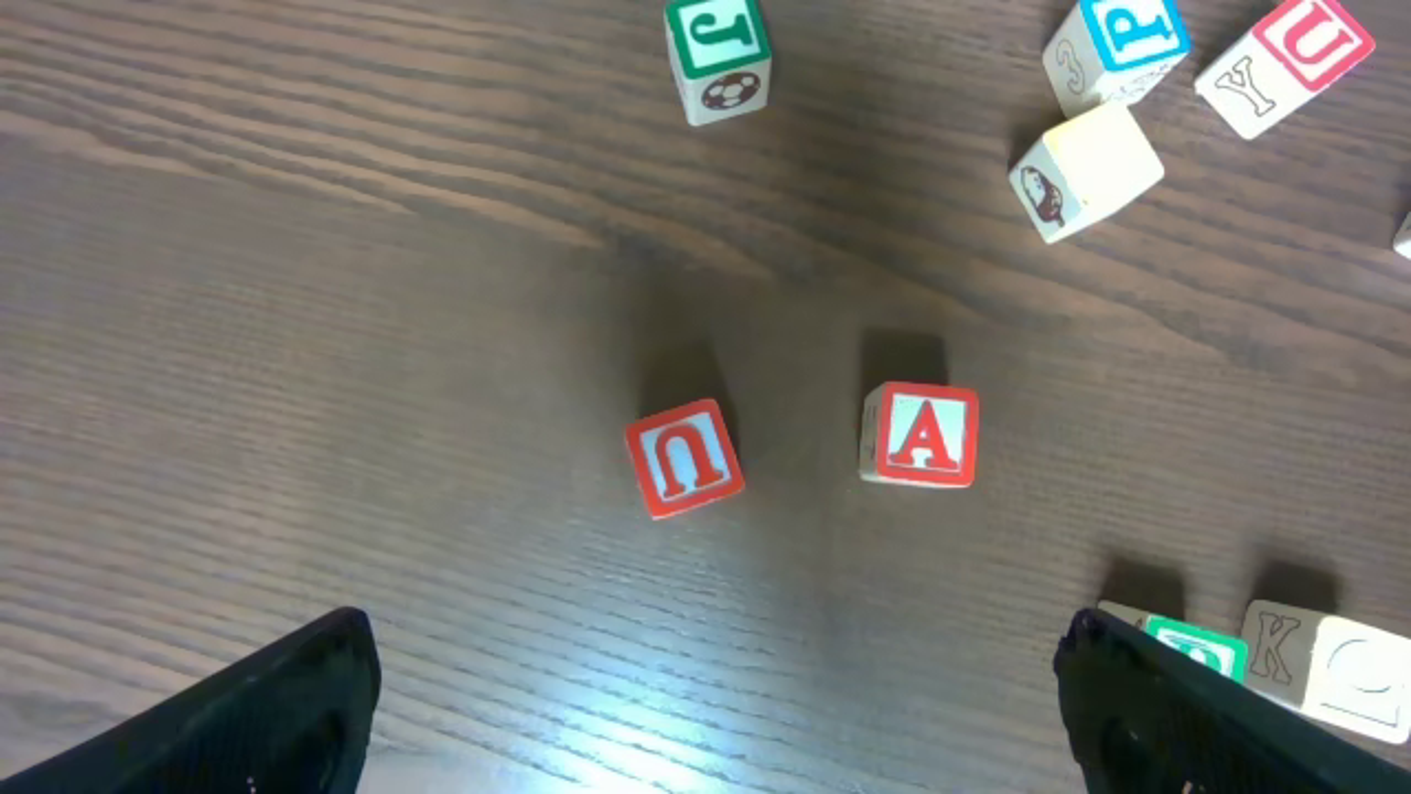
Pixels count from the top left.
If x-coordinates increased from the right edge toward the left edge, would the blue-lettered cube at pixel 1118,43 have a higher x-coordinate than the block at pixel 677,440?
no
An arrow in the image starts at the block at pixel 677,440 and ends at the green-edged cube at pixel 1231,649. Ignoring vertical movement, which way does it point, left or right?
right
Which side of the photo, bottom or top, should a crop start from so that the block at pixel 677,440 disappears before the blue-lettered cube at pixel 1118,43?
bottom
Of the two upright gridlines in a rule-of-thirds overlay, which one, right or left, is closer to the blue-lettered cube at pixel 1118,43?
right
